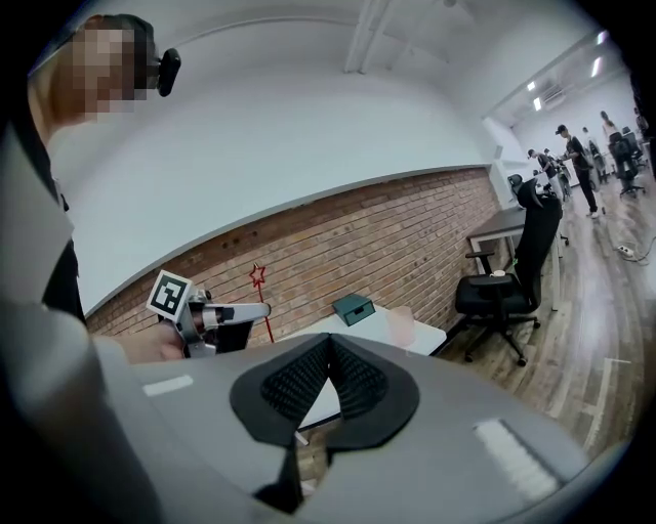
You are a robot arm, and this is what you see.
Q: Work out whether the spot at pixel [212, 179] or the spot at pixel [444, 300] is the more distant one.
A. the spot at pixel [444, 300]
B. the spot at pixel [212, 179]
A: A
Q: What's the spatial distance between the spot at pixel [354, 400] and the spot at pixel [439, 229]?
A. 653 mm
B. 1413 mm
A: B
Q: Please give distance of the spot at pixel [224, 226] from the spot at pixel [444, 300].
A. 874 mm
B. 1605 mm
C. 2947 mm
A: B
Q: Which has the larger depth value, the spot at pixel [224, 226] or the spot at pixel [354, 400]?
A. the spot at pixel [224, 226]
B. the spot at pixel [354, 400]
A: A
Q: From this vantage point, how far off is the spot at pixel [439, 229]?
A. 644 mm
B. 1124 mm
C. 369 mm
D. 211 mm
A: B
